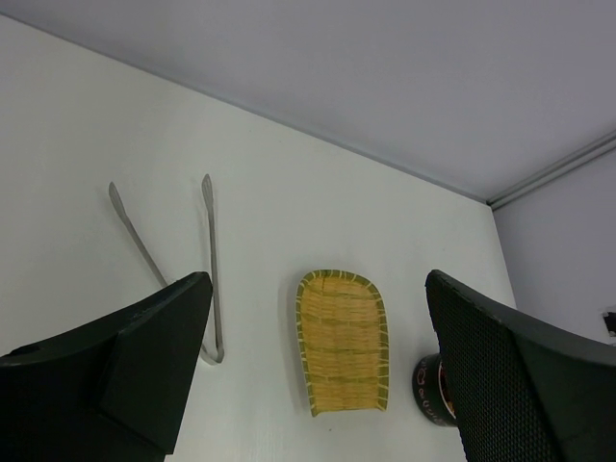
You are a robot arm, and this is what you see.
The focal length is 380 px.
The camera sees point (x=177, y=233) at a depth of 54 centimetres.
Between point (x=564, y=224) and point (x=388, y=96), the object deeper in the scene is point (x=564, y=224).
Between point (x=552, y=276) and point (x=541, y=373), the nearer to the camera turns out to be point (x=541, y=373).
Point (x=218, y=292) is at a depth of 53 centimetres.
